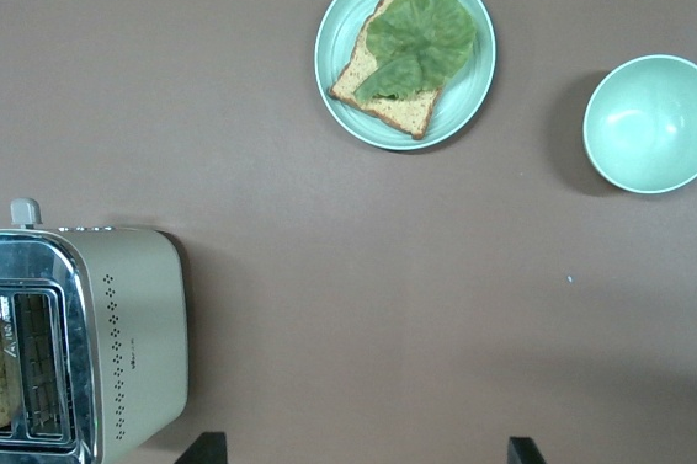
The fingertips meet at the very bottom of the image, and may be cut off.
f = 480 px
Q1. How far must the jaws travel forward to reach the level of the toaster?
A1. approx. 27.6 cm

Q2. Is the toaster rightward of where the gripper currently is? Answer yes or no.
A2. no

